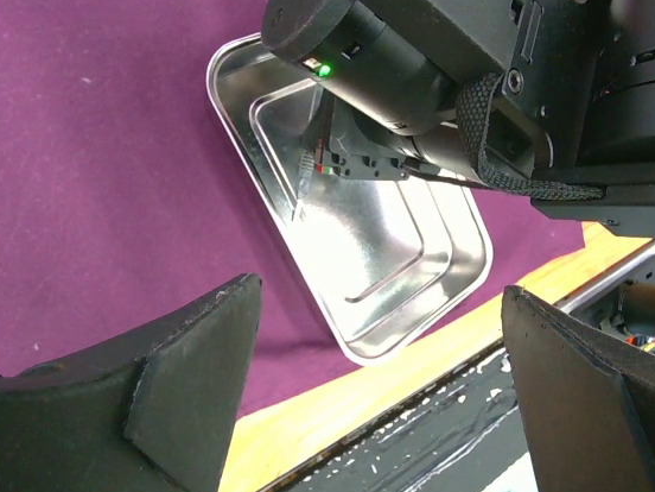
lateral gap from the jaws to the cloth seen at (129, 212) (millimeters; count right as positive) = -161
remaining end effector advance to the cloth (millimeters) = 110
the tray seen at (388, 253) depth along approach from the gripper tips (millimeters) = 155
